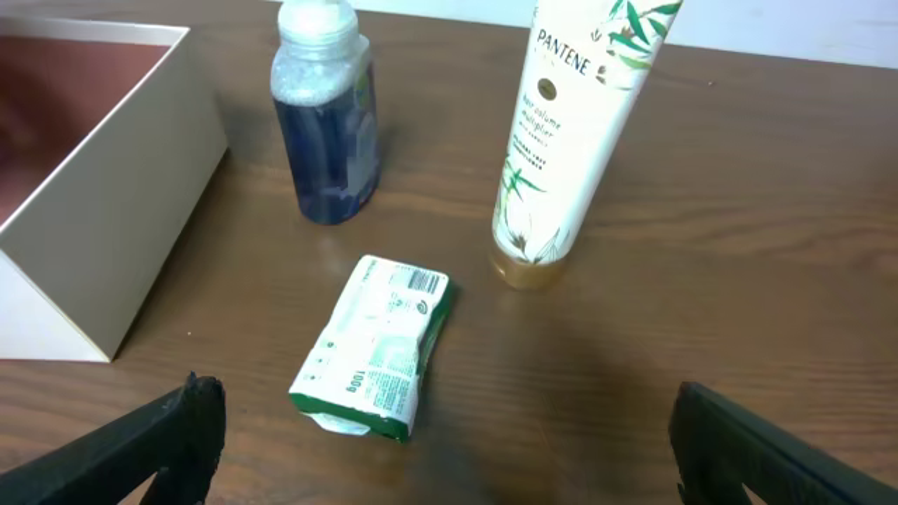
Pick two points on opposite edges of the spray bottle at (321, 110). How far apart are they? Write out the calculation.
Actual size: about 5.9 cm
Endpoints: (276, 114), (375, 107)
Apparent size = sqrt((375 - 276)^2 + (114 - 107)^2) = 99 px
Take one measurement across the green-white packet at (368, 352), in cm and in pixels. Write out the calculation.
Actual size: about 8.9 cm
Endpoints: (343, 432), (397, 261)
Apparent size = sqrt((397 - 343)^2 + (432 - 261)^2) = 179 px
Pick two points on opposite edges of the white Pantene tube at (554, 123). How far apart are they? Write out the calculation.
Actual size: about 4.8 cm
Endpoints: (515, 106), (612, 150)
Apparent size = sqrt((612 - 515)^2 + (150 - 106)^2) = 107 px
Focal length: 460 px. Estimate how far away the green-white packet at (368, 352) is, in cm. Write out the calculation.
Distance from the camera = focal length * actual size / apparent size = 460 * 8.9 / 179 = 22.9 cm
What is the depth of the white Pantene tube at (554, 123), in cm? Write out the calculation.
Distance from the camera = focal length * actual size / apparent size = 460 * 4.8 / 107 = 20.6 cm
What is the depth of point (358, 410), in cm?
19.0
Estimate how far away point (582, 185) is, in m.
0.216
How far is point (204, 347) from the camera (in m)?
0.239
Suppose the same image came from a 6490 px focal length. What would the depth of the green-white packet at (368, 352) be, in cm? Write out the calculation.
Distance from the camera = focal length * actual size / apparent size = 6490 * 8.9 / 179 = 322.7 cm
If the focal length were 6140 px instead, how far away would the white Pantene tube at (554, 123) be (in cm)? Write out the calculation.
Distance from the camera = focal length * actual size / apparent size = 6140 * 4.8 / 107 = 275.4 cm
